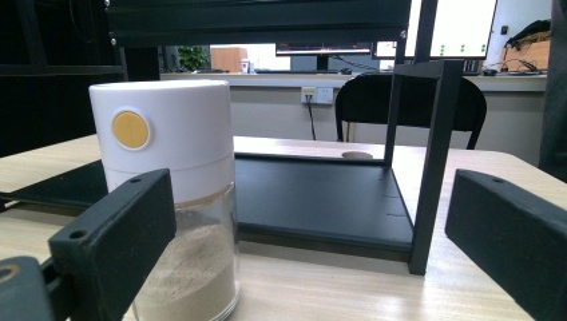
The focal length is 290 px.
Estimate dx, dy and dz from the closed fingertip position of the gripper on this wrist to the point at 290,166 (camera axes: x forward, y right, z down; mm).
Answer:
(317, 2, 3)

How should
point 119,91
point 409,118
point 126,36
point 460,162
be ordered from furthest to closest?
1. point 409,118
2. point 460,162
3. point 126,36
4. point 119,91

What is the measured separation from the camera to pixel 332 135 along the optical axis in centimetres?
163.2

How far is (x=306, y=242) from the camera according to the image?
0.903 feet

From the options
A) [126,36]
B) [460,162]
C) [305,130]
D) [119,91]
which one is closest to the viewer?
[119,91]

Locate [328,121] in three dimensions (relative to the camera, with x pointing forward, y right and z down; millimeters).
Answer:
(1613, 248, -216)

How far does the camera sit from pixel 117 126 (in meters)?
0.125

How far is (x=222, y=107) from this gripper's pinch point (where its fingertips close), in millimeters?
61

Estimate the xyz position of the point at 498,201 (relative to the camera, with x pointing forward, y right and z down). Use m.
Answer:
(0.072, 0.054, 0.010)

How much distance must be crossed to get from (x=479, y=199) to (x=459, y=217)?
10mm

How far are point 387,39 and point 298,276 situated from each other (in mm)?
256

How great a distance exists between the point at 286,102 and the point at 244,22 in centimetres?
131.3

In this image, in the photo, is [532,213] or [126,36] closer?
[532,213]

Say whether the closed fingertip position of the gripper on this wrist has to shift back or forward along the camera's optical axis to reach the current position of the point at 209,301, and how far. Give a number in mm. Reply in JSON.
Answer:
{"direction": "forward", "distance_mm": 56}

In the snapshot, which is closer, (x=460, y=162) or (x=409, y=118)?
(x=460, y=162)

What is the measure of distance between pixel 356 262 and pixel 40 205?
38.1 centimetres

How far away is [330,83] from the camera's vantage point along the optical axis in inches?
60.72

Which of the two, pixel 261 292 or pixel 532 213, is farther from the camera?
pixel 261 292

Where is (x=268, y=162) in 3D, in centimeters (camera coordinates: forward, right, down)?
(44.9, -2.4, 0.4)

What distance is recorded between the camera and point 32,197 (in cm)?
34.2

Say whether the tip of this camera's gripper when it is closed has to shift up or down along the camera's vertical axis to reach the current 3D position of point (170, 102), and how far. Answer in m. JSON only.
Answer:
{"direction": "up", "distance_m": 0.031}

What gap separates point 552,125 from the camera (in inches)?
43.33

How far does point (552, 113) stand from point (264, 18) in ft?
4.257

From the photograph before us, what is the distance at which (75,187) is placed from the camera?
0.372 meters

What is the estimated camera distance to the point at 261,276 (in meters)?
0.232

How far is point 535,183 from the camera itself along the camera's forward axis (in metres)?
0.418
